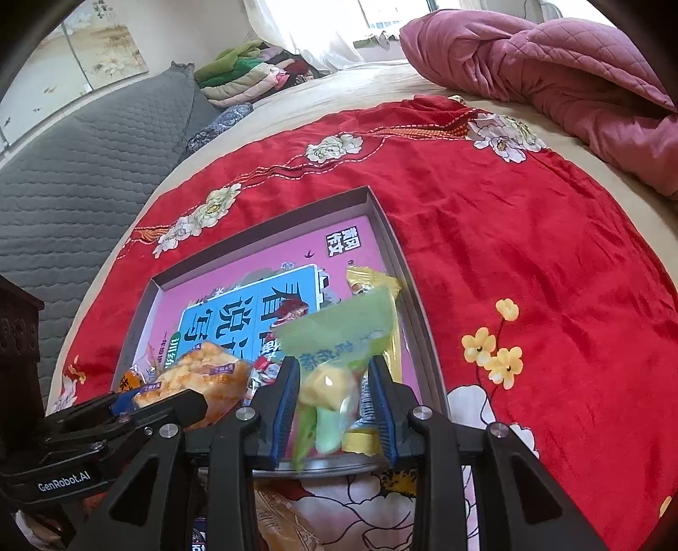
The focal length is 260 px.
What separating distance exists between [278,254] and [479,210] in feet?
0.666

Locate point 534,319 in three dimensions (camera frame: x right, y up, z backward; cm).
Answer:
(13.6, -1.6, -14.0)

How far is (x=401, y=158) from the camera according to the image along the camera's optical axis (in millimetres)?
290

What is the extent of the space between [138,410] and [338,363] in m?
0.111

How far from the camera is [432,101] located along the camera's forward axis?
1.041ft

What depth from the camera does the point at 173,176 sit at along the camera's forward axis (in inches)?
28.50

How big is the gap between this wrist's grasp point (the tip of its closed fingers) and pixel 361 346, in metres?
0.017

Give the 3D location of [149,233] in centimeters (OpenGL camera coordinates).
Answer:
(-41.0, 13.8, -45.4)

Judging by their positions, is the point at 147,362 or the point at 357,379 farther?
the point at 147,362

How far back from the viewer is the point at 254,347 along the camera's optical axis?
7.86 inches

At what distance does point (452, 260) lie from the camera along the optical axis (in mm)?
184

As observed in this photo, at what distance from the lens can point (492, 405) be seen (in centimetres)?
11.9

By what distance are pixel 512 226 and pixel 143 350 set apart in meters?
0.409

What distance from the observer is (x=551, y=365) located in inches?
4.63

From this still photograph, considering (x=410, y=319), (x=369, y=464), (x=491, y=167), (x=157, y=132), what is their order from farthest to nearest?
(x=157, y=132), (x=491, y=167), (x=410, y=319), (x=369, y=464)

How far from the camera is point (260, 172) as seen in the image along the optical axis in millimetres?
399

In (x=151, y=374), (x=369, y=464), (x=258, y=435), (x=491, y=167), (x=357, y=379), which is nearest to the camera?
(x=258, y=435)

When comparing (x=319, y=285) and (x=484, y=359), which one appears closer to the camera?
(x=484, y=359)

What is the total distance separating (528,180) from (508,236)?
4.64 inches

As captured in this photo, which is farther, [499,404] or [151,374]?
[151,374]

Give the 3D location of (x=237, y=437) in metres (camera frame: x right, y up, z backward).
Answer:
(-0.029, -0.041, -0.064)

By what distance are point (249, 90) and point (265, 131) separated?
44.83 inches

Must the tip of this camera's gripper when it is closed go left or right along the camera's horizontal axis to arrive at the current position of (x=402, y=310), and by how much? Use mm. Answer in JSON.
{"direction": "right", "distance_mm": 43}

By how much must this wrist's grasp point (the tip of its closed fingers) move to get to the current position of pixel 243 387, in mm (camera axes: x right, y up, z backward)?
(-60, -21, -22)

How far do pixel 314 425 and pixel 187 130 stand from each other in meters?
1.476

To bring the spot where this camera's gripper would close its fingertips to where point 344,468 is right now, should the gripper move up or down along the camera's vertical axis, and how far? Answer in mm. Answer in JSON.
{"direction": "down", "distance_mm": 47}

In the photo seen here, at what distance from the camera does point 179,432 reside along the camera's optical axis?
0.062 metres
